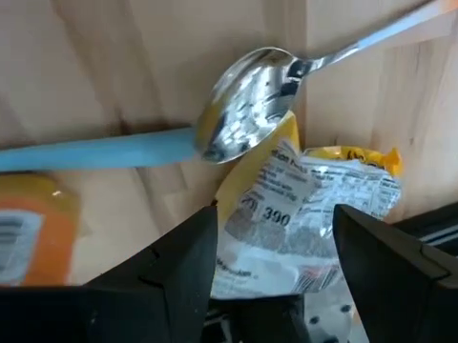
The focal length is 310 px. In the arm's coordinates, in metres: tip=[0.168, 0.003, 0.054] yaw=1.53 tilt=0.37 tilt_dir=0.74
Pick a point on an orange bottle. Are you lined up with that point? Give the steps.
Orange bottle: pixel (11, 224)
Where the gripper would land: (248, 152)
Error right in the picture ≈ -0.105 m
Error up in the picture ≈ -0.016 m
Picture right, in the arm's axes = (cos(yaw), sin(yaw)) = (cos(1.53), sin(1.53)) = (0.041, 0.999)
Picture up, in the arm's axes = (-sin(yaw), cos(yaw)) = (-0.999, 0.041)
Move = error right · picture right + error up · picture up = -0.105 · (0.041, 0.999) + (-0.016) · (-0.999, 0.041) = (0.012, -0.106) m
Goal = tip + move = (0.168, 0.003) + (0.012, -0.106) = (0.180, -0.103) m
Length of the move = √(0.012² + (-0.106)²) = 0.107 m
Lined up (within 0.02 m)? 0.107 ≥ 0.02, so no
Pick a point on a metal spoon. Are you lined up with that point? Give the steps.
Metal spoon: pixel (250, 100)
Where the gripper would land: (248, 152)
Error right in the picture ≈ 0.002 m
Error up in the picture ≈ 0.025 m
Picture right, in the arm's axes = (cos(yaw), sin(yaw)) = (cos(1.53), sin(1.53)) = (0.041, 0.999)
Picture up, in the arm's axes = (-sin(yaw), cos(yaw)) = (-0.999, 0.041)
Move = error right · picture right + error up · picture up = 0.002 · (0.041, 0.999) + 0.025 · (-0.999, 0.041) = (-0.025, 0.003) m
Goal = tip + move = (0.168, 0.003) + (-0.025, 0.003) = (0.143, 0.006) m
Length of the move = √((-0.025)² + 0.003²) = 0.025 m
Lined up (within 0.02 m)? 0.025 ≥ 0.02, so no
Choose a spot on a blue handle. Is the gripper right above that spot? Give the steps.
Blue handle: pixel (93, 151)
Where the gripper would land: (248, 152)
Error right in the picture ≈ -0.070 m
Error up in the picture ≈ 0.004 m
Picture right, in the arm's axes = (cos(yaw), sin(yaw)) = (cos(1.53), sin(1.53)) = (0.041, 0.999)
Picture up, in the arm's axes = (-sin(yaw), cos(yaw)) = (-0.999, 0.041)
Move = error right · picture right + error up · picture up = -0.070 · (0.041, 0.999) + 0.004 · (-0.999, 0.041) = (-0.007, -0.070) m
Goal = tip + move = (0.168, 0.003) + (-0.007, -0.070) = (0.161, -0.067) m
Length of the move = √((-0.007)² + (-0.070)²) = 0.070 m
Lined up (within 0.02 m)? 0.070 ≥ 0.02, so no
